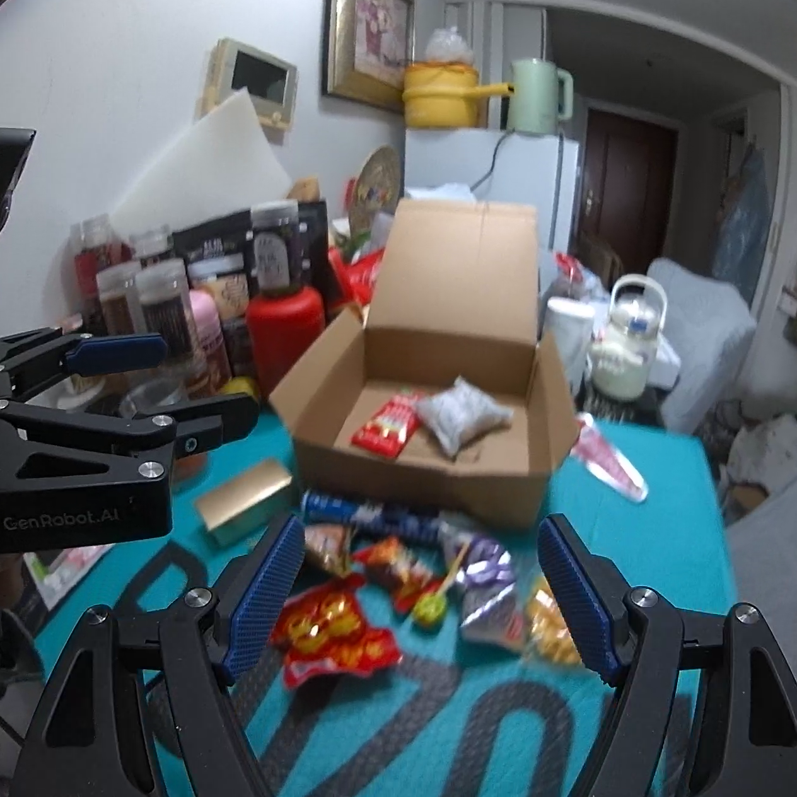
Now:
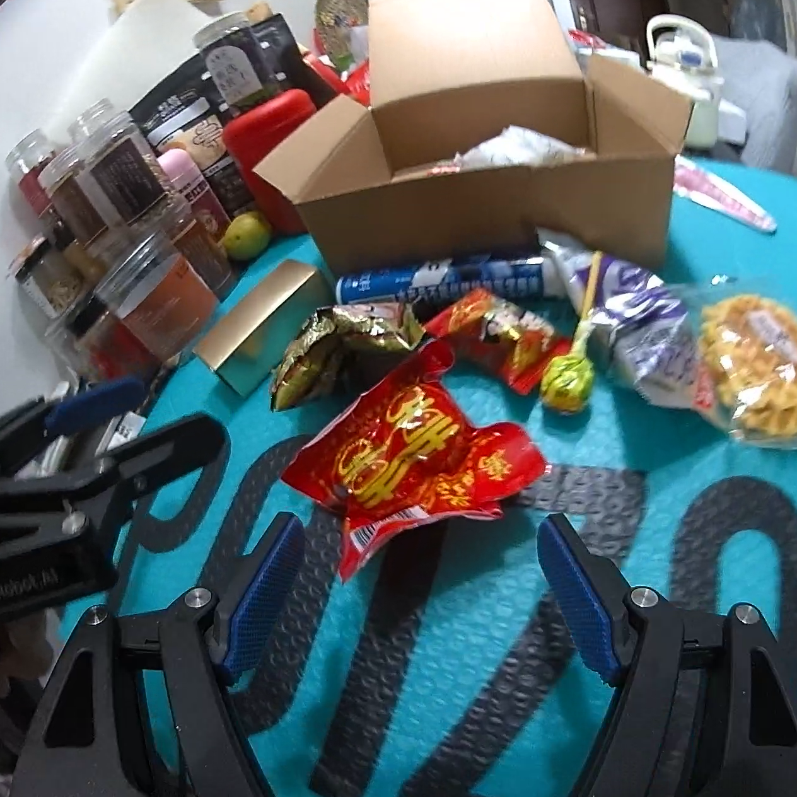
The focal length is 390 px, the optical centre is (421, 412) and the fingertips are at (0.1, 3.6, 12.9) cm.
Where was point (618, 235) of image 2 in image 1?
[498, 516]
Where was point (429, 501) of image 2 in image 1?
[336, 659]
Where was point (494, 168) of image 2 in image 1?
[424, 458]
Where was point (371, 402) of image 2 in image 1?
[314, 596]
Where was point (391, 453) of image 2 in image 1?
[320, 627]
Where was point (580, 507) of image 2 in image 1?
[419, 680]
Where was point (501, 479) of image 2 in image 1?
[376, 657]
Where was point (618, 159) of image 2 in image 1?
[508, 474]
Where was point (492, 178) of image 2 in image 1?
[421, 469]
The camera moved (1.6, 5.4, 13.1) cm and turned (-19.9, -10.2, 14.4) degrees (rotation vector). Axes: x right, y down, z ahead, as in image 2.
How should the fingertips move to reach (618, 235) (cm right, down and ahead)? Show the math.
Match in image 1: (498, 516)
Lens distortion: too large to triangulate
Estimated depth ~ 19.5 cm
Right of the camera ~ 11.9 cm
Down from the camera ~ -10.6 cm
Offset = (right, down, depth) - fingertips = (11.9, -10.6, 19.5) - (0.1, 3.6, 12.9) = (11.8, -14.2, 6.6) cm
Would the fingertips close on that exact spot? no
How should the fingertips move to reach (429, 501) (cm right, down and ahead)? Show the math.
Match in image 1: (336, 659)
Lens distortion: too large to triangulate
Estimated depth ~ 14.1 cm
Right of the camera = (x - centre x) * depth / focal length = (429 - 421) * 14.1 / 390 = 0.3 cm
Down from the camera = (y - centre y) * depth / focal length = (501 - 412) * 14.1 / 390 = 3.2 cm
Offset = (right, down, depth) - fingertips = (0.3, 3.2, 14.1) - (0.1, 3.6, 12.9) = (0.2, -0.4, 1.2) cm
Would the fingertips close on that exact spot? maybe
